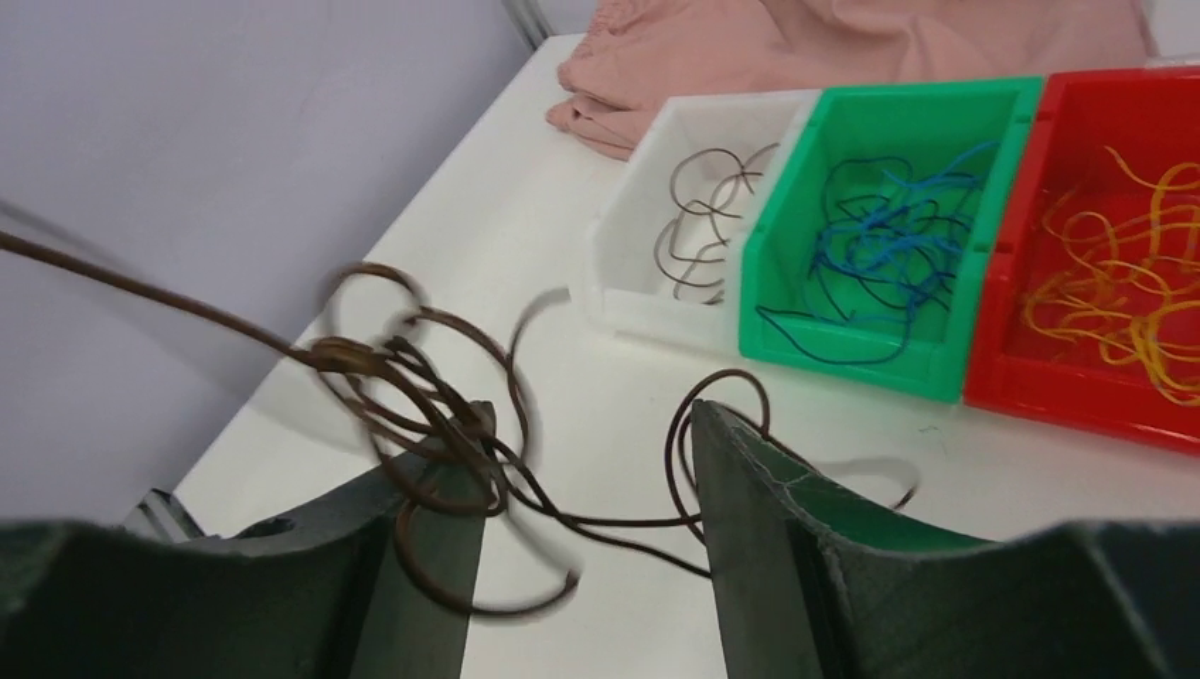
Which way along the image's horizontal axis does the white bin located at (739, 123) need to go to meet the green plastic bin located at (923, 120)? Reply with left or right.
Right.
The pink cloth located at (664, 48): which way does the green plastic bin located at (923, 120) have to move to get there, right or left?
Left.
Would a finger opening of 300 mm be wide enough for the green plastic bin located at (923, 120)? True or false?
True.
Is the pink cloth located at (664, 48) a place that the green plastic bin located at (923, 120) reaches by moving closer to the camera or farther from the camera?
Farther.
